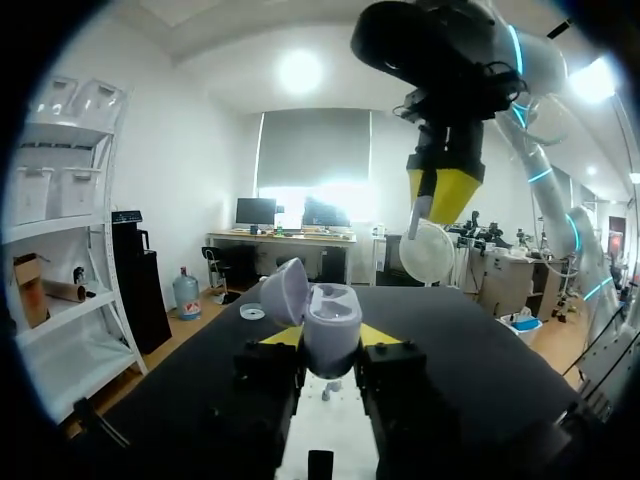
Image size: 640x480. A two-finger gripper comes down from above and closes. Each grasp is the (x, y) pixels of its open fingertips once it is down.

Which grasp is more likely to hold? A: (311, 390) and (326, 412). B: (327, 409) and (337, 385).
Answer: B

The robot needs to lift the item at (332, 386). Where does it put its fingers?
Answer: [[314, 392], [347, 399]]

